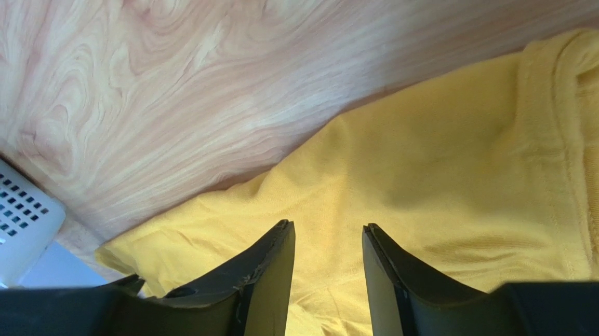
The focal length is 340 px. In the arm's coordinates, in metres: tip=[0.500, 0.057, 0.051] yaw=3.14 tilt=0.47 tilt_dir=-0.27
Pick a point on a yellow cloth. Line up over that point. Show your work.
Yellow cloth: pixel (500, 164)
Going straight down, the gripper lands at: (350, 187)
Gap right in the picture ≈ 0.059 m
Gap up in the picture ≈ 0.037 m
Picture right, in the arm's axes = (cos(yaw), sin(yaw)) = (cos(3.14), sin(3.14)) = (-1.000, 0.002)
Picture up, in the arm's axes = (-sin(yaw), cos(yaw)) = (-0.002, -1.000)
Move = gap right · picture right + gap up · picture up = 0.059 · (-1.000, 0.002) + 0.037 · (-0.002, -1.000) = (-0.059, -0.037) m
New position = tip + move = (0.500, 0.057) + (-0.059, -0.037) = (0.441, 0.020) m
Distance to move = √((-0.059)² + (-0.037)²) = 0.070 m
Lined up before moving (within 0.02 m)? 0.070 ≥ 0.02, so no
